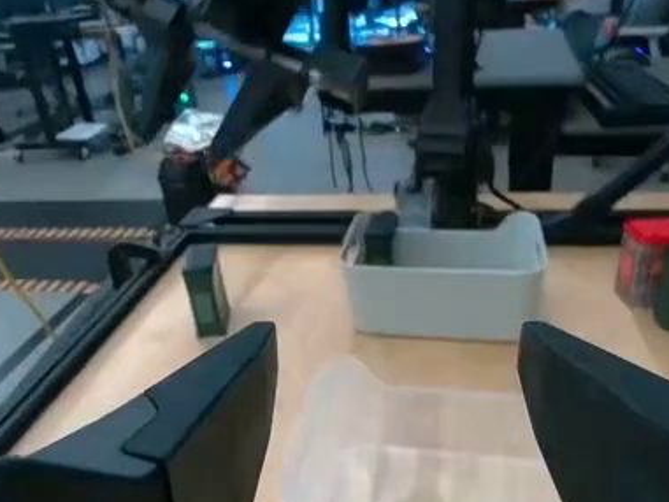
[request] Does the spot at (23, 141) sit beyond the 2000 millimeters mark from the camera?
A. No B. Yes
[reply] B.
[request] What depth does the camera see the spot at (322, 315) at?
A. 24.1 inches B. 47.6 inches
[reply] A.
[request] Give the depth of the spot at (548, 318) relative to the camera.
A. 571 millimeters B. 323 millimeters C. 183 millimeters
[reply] A.
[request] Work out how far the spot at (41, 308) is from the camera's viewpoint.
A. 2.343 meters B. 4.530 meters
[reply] A.
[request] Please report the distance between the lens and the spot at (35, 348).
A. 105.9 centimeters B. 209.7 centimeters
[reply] B.
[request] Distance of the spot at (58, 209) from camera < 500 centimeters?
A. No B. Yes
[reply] B.
